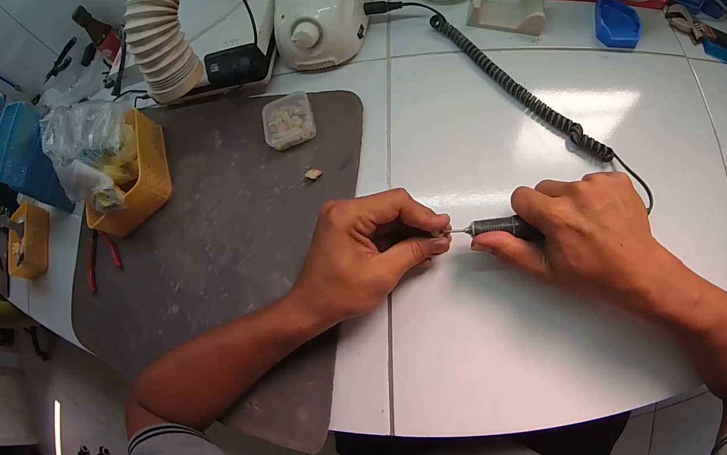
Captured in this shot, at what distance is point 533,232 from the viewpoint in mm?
258

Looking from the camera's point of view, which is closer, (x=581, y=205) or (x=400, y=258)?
(x=581, y=205)

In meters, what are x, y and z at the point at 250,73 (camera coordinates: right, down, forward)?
(-0.133, -0.169, 0.359)

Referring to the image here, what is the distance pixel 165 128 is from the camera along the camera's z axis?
0.441 m

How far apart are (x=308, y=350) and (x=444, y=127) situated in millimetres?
258

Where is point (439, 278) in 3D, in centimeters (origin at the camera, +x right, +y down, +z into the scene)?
(6.8, 4.7, 31.0)

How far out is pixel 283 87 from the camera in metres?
0.397

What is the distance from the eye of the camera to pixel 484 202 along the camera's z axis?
313mm

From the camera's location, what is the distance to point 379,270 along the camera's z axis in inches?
10.35

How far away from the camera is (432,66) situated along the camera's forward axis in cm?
35.8

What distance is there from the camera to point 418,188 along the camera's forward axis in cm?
33.3

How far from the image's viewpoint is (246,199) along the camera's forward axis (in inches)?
14.77

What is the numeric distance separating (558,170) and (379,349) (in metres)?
0.243

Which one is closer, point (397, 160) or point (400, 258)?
point (400, 258)

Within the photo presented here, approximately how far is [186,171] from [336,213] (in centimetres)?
26.9

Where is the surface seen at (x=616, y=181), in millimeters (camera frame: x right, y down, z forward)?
(194, -31, 221)

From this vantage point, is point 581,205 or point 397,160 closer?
point 581,205

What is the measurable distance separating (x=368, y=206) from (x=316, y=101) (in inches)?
7.19

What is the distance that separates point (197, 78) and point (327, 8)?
0.514 feet

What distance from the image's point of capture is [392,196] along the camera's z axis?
0.859 feet

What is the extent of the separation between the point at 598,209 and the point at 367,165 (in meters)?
0.219
